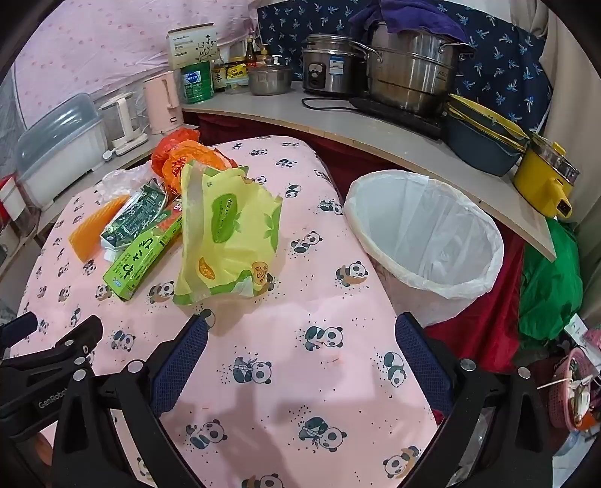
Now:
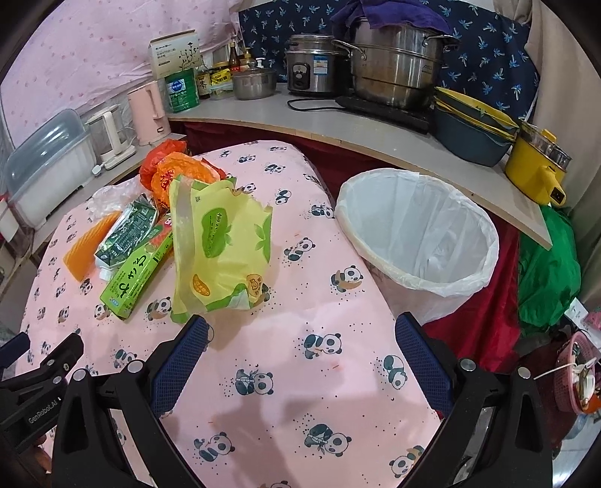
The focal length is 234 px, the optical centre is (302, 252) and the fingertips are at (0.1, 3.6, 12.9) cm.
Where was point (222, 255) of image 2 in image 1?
[230, 241]
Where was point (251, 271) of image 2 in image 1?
[257, 258]
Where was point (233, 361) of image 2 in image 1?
[233, 348]
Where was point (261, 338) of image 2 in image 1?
[263, 326]
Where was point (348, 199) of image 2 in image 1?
[357, 197]
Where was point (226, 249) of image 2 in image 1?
[234, 236]
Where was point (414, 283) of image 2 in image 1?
[418, 282]
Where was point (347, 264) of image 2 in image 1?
[353, 260]
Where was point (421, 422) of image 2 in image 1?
[417, 422]
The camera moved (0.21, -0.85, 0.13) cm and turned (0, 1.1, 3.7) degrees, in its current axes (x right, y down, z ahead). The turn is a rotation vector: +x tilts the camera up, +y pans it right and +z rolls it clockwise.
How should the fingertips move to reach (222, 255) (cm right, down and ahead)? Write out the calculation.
Same point in image 1: (230, 241)
Lens distortion: small
Corrected for the turn = (230, 241) rotated by (0, -1.1, -3.7) degrees = (224, 246)
Shift in y = 246 − 255 = -9 px, too small to triangulate
Depth by eye ≈ 19.8 cm
Right of the camera ≈ -7.0 cm
Down from the camera ≈ 0.3 cm
From the fingertips = (right, down, depth) − fingertips = (-7.0, 0.3, 19.8) − (0.1, 3.6, 12.9) = (-7.1, -3.3, 6.9) cm
Between the fingers? no
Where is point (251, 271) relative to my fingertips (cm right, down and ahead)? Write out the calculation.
Same point in image 1: (257, 258)
Lens distortion: small
Corrected for the turn = (257, 258) rotated by (0, -1.1, -3.7) degrees = (253, 261)
Shift in y = 261 − 271 = -10 px
Pixels from centre = 261 − 252 = 9 px
Depth = (focal length × move down − pixels from centre × move ahead) ÷ shift = (234 × (-0.85) − 9 × 0.13) ÷ (-10) = (-198.9 − 1.17) ÷ (-10) = -200.07 ÷ (-10) = 20.0 cm
Right of the camera = (x − centre x) × depth ÷ focal length = (251 − 302) × 20.0 ÷ 234 = -4.4 cm
Down from the camera = (y − centre y) × depth ÷ focal length = (271 − 252) × 20.0 ÷ 234 = 1.6 cm
From the fingertips = (right, down, depth) − fingertips = (-4.4, 1.6, 20.0) − (0.1, 3.6, 12.9) = (-4.5, -2.0, 7.1) cm
Between the fingers? no
